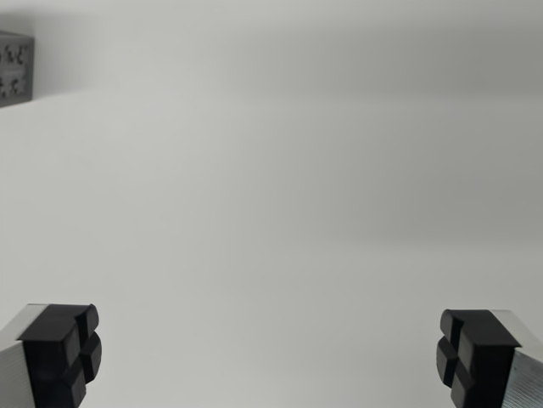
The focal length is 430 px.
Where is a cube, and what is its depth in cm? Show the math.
Pixel: (15, 70)
Opposite edges: (17, 34), (17, 103)
Apparent span = 103 − 34 = 69 px
True span ≈ 5.3 cm
Depth = focal length × true span ÷ apparent span = 430 × 5.3 ÷ 69 = 33.0 cm
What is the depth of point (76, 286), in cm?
42.7
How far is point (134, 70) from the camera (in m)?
0.360
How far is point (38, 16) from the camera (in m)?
0.350
